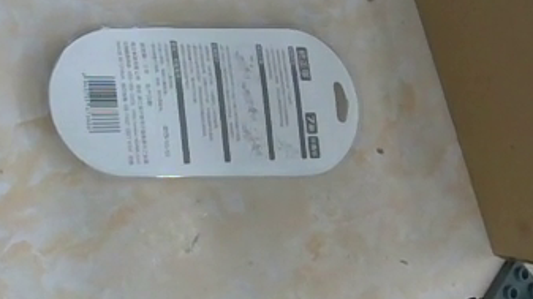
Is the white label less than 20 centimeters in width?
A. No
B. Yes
B.
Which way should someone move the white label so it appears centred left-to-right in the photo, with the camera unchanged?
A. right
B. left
A.
